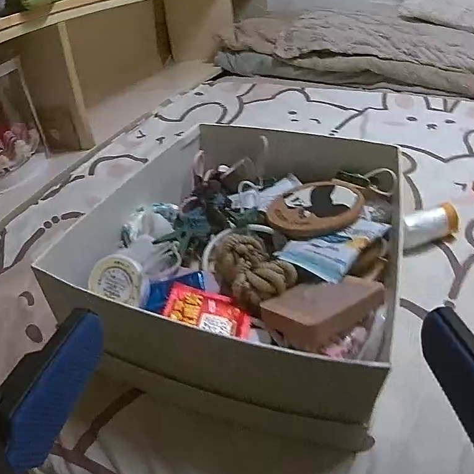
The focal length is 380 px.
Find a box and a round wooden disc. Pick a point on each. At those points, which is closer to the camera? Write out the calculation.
Box: pixel (319, 399), depth ≈ 21.2 cm
Round wooden disc: pixel (316, 209), depth ≈ 36.2 cm
Depths: 21.2 < 36.2
Answer: box
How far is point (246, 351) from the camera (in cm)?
20.5
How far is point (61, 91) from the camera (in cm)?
60.3
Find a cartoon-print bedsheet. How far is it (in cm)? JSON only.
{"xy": [146, 464], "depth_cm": 23.7}
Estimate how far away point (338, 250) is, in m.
0.305
